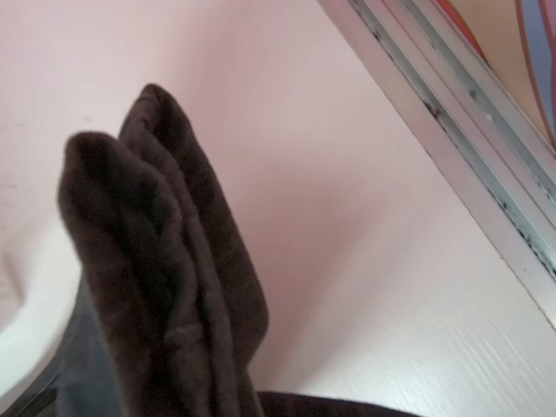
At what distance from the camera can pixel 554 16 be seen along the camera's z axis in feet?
0.681

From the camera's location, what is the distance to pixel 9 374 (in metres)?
0.295

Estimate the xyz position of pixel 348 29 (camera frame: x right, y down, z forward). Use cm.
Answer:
(5.2, -12.8, 27.4)

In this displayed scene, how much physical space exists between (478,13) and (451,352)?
0.214 m

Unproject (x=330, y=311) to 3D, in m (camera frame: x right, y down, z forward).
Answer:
(0.035, 0.069, 0.271)

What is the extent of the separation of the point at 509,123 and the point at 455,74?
5.0 centimetres

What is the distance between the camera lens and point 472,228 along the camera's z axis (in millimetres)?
265

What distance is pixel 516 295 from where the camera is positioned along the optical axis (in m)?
0.263

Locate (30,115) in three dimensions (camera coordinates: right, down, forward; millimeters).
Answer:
(-234, -81, 292)

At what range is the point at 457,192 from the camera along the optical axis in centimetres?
27.9

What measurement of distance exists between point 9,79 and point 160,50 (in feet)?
0.522

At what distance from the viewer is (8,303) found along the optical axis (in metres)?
0.282

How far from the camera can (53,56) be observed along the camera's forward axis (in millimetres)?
289

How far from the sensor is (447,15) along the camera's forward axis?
0.285m

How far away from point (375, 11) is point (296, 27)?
0.063m

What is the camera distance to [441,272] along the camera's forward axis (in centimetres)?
26.5

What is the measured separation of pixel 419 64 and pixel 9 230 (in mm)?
377

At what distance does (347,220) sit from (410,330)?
81 mm
